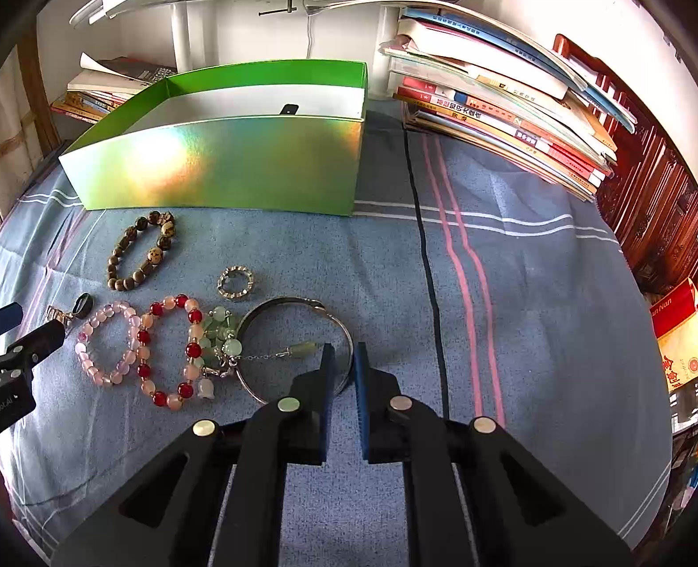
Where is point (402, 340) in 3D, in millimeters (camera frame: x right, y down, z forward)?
(28, 30, 138)

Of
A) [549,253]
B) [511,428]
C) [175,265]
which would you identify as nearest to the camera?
[511,428]

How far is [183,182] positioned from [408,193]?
17.2 centimetres

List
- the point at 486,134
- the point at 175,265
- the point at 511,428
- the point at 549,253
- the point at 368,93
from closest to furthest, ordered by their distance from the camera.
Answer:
1. the point at 511,428
2. the point at 175,265
3. the point at 549,253
4. the point at 486,134
5. the point at 368,93

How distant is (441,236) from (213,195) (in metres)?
0.17

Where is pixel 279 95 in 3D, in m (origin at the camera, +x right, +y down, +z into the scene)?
(-0.084, -0.229, 0.265)

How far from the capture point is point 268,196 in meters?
0.17

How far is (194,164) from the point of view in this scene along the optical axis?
0.14m

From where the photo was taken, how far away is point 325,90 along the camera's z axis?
0.26 m

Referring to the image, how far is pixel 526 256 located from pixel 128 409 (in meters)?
0.28

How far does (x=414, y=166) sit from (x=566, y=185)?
226 millimetres

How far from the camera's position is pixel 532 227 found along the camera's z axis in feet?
0.65

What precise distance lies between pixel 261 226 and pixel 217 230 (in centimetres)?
3.2

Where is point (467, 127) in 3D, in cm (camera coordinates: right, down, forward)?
(13.1, -17.1, 24.4)

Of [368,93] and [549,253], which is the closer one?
[549,253]

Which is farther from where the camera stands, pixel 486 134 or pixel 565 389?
pixel 486 134

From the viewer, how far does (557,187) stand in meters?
0.24

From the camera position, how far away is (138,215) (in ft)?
0.57

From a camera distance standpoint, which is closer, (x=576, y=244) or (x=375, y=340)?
(x=375, y=340)

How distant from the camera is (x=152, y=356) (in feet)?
0.38

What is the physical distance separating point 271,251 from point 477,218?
0.16 m

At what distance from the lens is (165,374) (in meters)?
0.11

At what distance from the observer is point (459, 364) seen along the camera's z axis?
0.13 metres
